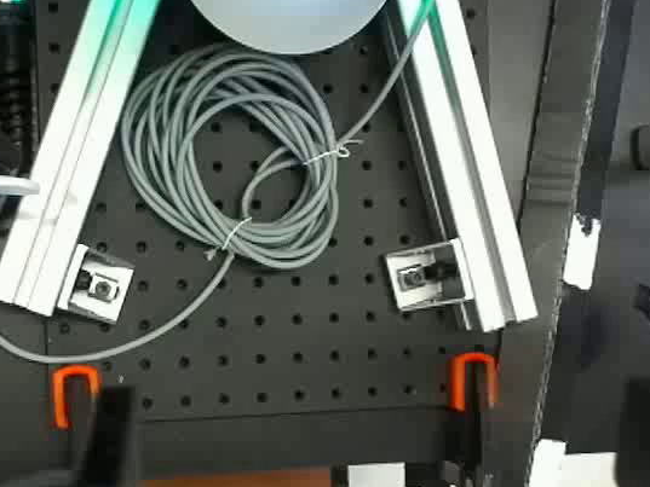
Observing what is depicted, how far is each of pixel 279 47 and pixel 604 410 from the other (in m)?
0.336

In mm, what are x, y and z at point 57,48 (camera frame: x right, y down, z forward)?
(-165, -120, 543)

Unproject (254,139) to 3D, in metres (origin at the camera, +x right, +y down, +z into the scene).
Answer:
(-0.046, -0.066, 0.571)

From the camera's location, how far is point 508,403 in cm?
59.0

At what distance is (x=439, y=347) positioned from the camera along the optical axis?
0.593 meters

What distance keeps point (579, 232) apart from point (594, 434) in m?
0.141

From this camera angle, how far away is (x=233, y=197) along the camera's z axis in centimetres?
56.6

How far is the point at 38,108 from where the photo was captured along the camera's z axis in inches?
21.00

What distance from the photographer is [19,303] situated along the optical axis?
505 mm

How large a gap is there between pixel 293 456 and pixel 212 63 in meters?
0.257

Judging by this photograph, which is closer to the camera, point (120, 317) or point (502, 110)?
point (120, 317)

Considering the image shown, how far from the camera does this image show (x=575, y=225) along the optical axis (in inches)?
24.29

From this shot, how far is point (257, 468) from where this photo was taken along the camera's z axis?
570 mm

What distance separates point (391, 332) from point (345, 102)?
15.3 centimetres

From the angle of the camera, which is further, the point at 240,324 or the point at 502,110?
the point at 502,110

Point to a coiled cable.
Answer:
(234, 157)

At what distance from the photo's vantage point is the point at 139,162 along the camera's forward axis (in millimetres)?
546

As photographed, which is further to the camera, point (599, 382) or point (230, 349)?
point (599, 382)
